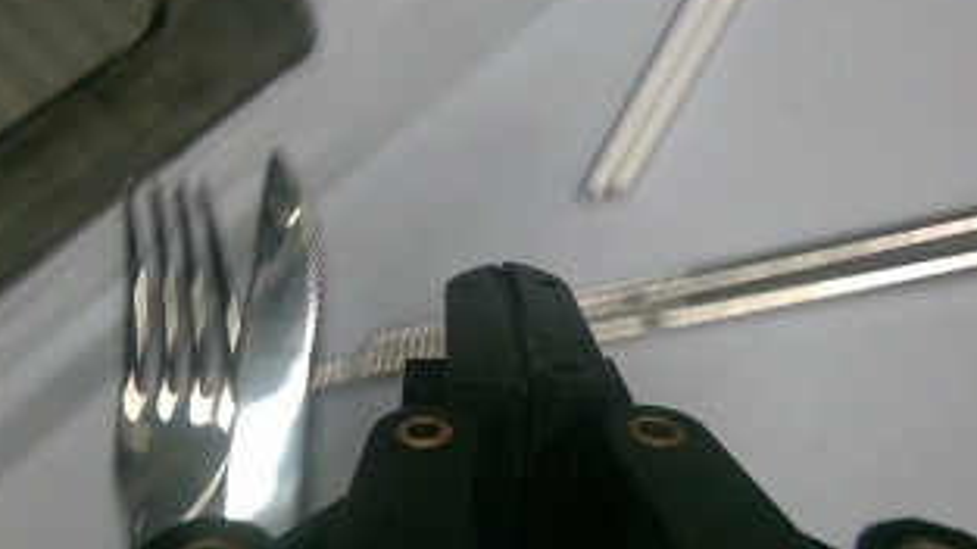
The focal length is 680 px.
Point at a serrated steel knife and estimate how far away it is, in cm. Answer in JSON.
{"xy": [276, 325], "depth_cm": 13.7}
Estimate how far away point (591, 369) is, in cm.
7.4
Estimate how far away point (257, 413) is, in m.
0.129
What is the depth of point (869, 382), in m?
0.129
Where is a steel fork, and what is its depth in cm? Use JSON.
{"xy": [170, 357], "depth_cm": 13.4}
